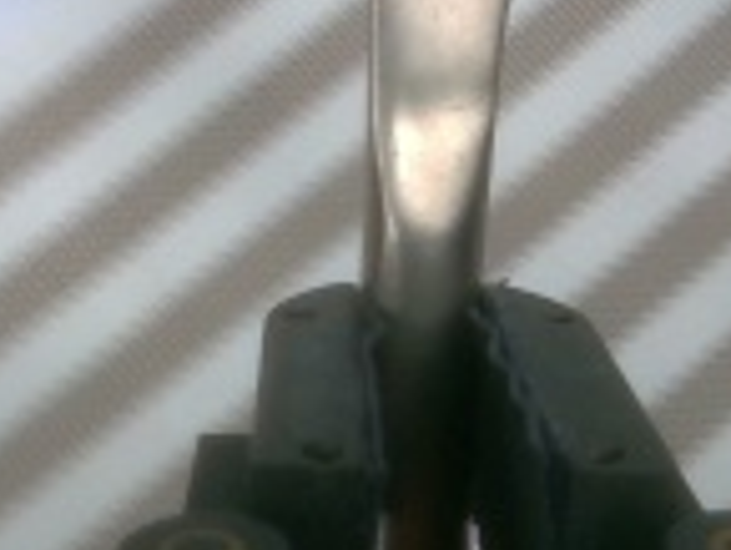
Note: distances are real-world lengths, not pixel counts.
The estimated distance from the point at (17, 380) to the point at (345, 461) is 0.133 m.
The estimated distance from the point at (299, 239) to the point at (184, 325) is 0.026 m.
The estimated distance from the point at (698, 340) to the point at (617, 12) is 0.064 m.
By my estimate, the point at (299, 239) is 0.199 m from the camera.
The point at (345, 461) is at a depth of 0.073 m.
In camera coordinates, the point at (184, 325) has a depth of 0.195 m.
The distance between the lens and the point at (617, 12) is 0.211 m.
